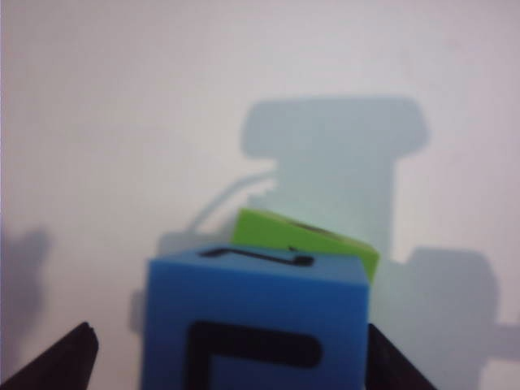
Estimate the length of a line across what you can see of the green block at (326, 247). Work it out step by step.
Physical size ≈ 5.2 cm
Edges: (236, 223), (377, 262)
Apparent size = √((377 - 236)² + (262 - 223)²) = 146 px
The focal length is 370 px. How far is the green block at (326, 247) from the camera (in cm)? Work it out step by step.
Distance from the camera = focal length · physical size / apparent size = 370 · 5.2 / 146 = 13.2 cm
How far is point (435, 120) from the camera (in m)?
0.17
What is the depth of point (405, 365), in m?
0.08
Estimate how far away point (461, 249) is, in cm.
16.2
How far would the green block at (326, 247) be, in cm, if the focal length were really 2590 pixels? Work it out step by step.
Distance from the camera = focal length · physical size / apparent size = 2590 · 5.2 / 146 = 92.2 cm
